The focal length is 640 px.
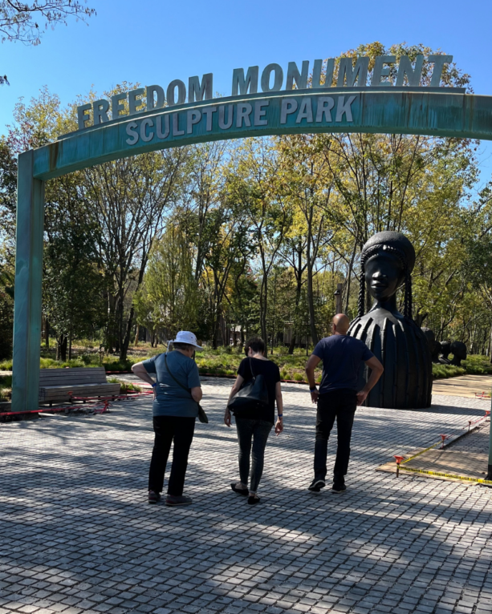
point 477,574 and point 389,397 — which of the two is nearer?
point 477,574

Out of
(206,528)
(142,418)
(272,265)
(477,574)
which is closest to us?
(477,574)

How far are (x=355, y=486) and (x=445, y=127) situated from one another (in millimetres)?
4821

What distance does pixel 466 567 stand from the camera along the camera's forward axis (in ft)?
15.5

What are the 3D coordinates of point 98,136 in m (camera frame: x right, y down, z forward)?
(-2.47, -2.85, 11.01)

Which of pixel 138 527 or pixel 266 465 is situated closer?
pixel 138 527

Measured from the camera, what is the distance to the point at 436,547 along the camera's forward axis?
5.21m

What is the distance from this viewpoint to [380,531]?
559 cm

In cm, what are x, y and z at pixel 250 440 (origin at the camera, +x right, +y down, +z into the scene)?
(5, 140, 668)

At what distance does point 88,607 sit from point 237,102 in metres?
7.59

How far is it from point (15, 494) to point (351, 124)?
635 centimetres

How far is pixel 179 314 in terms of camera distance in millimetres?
34906

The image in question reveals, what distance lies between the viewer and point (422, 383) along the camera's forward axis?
15.5m

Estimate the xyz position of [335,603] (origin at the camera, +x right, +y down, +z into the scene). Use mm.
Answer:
(575, 1899, 4006)

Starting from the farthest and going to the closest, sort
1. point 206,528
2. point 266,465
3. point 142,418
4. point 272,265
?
point 272,265 > point 142,418 > point 266,465 > point 206,528

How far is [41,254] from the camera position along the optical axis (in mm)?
12109

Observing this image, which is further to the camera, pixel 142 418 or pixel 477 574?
pixel 142 418

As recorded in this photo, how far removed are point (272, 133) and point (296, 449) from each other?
4772 mm

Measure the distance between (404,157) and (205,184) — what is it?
644 inches

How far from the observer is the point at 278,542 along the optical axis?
5.19 m

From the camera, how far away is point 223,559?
473 centimetres

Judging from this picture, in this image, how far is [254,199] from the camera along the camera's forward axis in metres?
37.3

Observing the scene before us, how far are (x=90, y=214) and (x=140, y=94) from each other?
1707 centimetres
